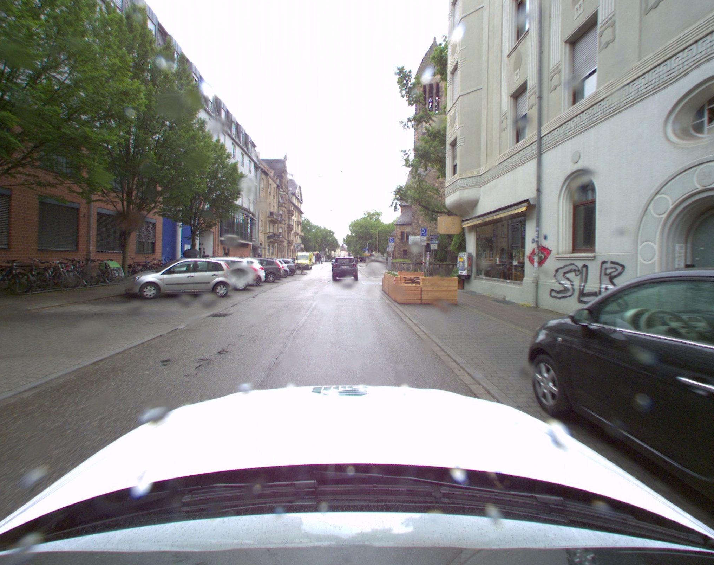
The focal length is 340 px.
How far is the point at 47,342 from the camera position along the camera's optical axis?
5758mm

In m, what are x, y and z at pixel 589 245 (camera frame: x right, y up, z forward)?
(5.91, 0.97, 9.12)

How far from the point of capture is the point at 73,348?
5607 millimetres

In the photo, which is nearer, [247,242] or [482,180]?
[482,180]

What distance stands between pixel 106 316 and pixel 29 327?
1.88 meters

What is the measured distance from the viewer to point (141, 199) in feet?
51.5

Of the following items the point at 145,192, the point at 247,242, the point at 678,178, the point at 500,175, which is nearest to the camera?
the point at 678,178

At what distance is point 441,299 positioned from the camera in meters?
11.8

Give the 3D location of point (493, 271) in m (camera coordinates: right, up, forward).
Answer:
(7.00, 0.59, 18.21)

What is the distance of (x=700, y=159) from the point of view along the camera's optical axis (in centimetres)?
594

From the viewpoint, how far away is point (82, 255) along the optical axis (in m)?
17.3

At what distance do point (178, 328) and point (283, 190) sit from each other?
2751 inches

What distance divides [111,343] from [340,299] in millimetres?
8002

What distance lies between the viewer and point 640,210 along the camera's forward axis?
7.16 metres

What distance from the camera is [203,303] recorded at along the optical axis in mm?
11324

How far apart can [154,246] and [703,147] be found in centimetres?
2759

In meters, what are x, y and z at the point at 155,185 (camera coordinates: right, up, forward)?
(-10.34, 4.91, 16.41)

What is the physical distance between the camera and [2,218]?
12.9 meters

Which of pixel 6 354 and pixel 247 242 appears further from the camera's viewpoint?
pixel 247 242

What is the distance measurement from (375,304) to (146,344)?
6.99m

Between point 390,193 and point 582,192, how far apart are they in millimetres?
22944

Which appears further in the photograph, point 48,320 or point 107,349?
point 48,320

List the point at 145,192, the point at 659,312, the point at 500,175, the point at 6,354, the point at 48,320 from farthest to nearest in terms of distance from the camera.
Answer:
the point at 145,192 → the point at 500,175 → the point at 48,320 → the point at 6,354 → the point at 659,312
